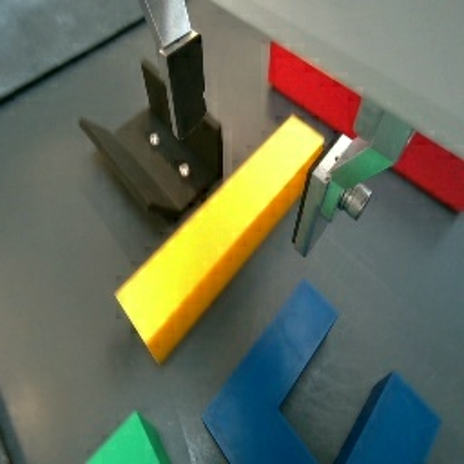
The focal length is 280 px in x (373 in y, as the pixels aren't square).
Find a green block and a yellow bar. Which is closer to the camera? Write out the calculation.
Green block: at (136, 441), depth ≈ 14.9 cm
Yellow bar: at (164, 299), depth ≈ 19.2 cm
Comparison: 14.9 < 19.2
Closer to the camera: green block
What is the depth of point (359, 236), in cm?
25.4
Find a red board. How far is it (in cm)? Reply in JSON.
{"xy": [428, 165], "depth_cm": 25.7}
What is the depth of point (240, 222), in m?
0.219
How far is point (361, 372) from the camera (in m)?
0.203
